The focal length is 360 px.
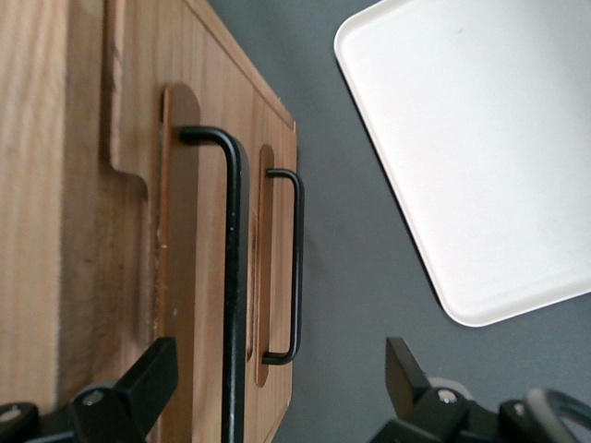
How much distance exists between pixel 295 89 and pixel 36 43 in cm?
35.0

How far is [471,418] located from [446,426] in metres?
0.013

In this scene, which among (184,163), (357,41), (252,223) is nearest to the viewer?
(184,163)

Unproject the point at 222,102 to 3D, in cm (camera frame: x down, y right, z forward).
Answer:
(-7.5, -4.8, 22.2)

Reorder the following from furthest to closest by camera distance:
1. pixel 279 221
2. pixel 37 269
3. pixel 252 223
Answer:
pixel 279 221, pixel 252 223, pixel 37 269

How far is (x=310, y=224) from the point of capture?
0.434 metres

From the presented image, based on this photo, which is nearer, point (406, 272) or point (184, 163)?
point (184, 163)

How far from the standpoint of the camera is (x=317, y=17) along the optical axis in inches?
17.00

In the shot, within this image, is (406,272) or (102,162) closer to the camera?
(102,162)

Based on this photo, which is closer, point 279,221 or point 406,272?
point 279,221

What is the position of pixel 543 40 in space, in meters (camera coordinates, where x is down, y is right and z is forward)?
(-0.195, 0.261, 0.378)

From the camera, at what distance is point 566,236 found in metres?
0.374

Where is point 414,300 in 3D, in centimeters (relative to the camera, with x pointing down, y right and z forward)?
(9.0, 13.2, 40.8)

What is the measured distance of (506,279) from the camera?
1.269 ft

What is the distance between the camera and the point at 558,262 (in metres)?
0.376

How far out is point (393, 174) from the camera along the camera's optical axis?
0.411 m

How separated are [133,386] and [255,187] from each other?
0.196 metres

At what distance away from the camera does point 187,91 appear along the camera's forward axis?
17.8 cm

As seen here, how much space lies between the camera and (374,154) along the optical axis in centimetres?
41.9

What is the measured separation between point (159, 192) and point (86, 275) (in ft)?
0.161

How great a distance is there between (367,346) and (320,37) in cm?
37.7

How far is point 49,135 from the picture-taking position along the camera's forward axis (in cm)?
11.3

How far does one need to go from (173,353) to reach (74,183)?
0.072m
